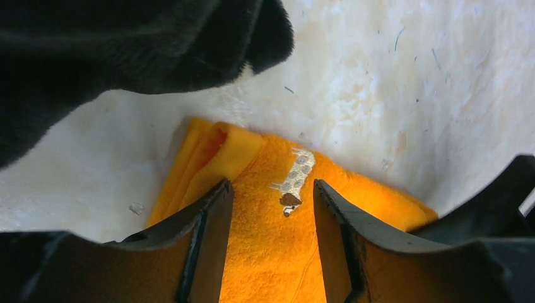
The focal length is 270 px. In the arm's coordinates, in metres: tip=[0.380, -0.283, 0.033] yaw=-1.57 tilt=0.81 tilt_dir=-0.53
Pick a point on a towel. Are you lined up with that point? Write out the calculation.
Towel: pixel (272, 168)
Where the gripper would land if lowered vertically: (263, 181)
Offset right in the picture ≈ 0.006 m
Offset up in the picture ≈ 0.006 m
Picture right, in the arm's axes = (cos(yaw), sin(yaw)) = (cos(-1.57), sin(-1.57)) = (0.001, -1.000)
Picture up, in the arm's axes = (-sin(yaw), cos(yaw)) = (1.000, 0.001)
Move = offset right × picture right + offset up × picture up = 0.006 × (0.001, -1.000) + 0.006 × (1.000, 0.001) = (0.006, -0.006) m
Goal = tip + move = (0.380, -0.283) + (0.006, -0.006) = (0.386, -0.289) m
Distance to move = √(0.006² + (-0.006)²) = 0.008 m
Lined up (within 0.02 m)? 0.008 < 0.02, so yes
